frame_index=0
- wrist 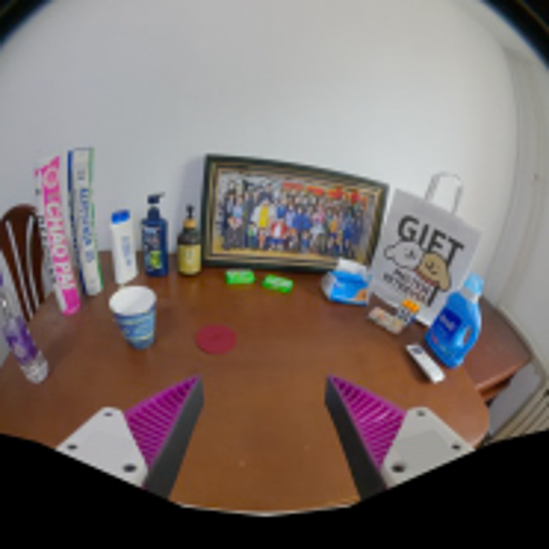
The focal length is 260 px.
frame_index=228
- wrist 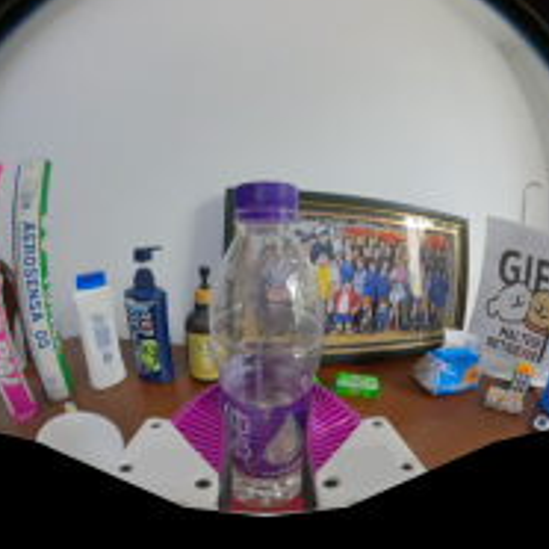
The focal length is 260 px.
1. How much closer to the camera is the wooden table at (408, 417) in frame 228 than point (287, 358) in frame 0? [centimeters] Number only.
19
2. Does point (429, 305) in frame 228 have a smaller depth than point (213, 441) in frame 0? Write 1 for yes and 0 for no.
0
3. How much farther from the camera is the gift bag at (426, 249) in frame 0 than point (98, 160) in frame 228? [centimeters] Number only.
18
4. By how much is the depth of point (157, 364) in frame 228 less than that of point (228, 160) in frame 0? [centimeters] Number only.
30
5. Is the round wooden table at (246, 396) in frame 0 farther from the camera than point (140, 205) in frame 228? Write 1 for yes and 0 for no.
0
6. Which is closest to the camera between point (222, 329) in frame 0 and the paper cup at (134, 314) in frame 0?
paper cup at (134, 314) in frame 0
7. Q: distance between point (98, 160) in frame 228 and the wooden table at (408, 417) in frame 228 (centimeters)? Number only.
83
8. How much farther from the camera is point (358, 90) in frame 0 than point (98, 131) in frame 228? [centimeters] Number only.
21
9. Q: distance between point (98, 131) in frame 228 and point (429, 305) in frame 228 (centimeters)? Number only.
92
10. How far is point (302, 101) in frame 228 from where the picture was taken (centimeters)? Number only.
50
